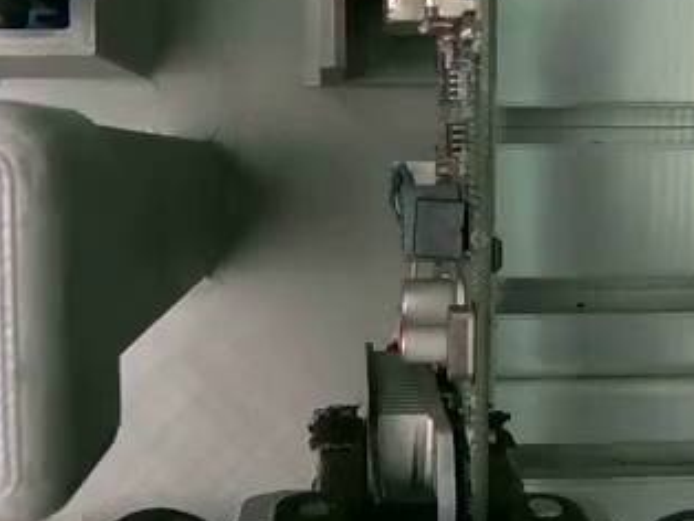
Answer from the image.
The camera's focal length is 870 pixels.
Q1. What is the distance between the camera and the tray at pixel (337,3), in millimetres? No need to be exact. Digits only.
A1. 151

Q2. Quick one: the gpu at pixel (469,246) or the spot at (140,243), which is farther out from the camera?
A2. gpu at pixel (469,246)

Q3. How far into the scene is the spot at (392,274), counting from the camera, in millimetres? No need to be exact. Digits only.
A3. 197

Q4. Range to the spot at (111,374), in millimetres? No need to be exact. Digits only.
A4. 71

